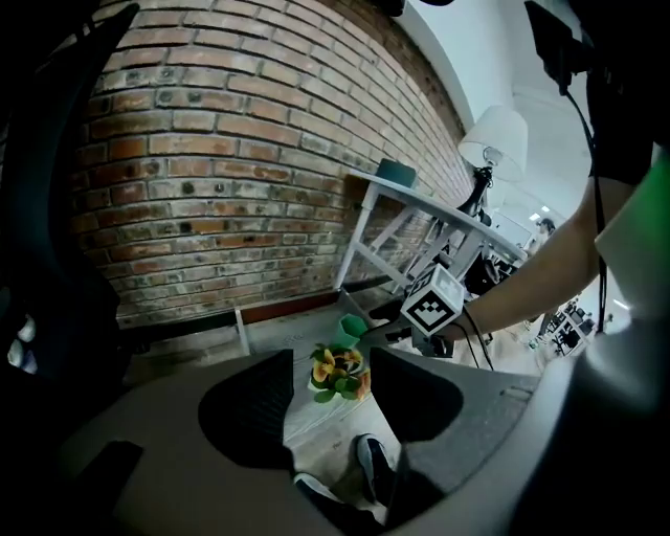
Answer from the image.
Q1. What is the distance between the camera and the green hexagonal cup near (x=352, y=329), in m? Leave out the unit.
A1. 0.39

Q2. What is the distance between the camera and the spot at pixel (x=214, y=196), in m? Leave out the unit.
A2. 0.36

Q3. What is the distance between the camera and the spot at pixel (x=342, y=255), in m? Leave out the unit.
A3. 0.87

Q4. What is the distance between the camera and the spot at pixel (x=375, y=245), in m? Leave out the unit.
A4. 0.56

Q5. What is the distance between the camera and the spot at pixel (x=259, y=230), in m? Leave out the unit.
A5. 0.51

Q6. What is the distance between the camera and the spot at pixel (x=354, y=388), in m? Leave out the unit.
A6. 0.21

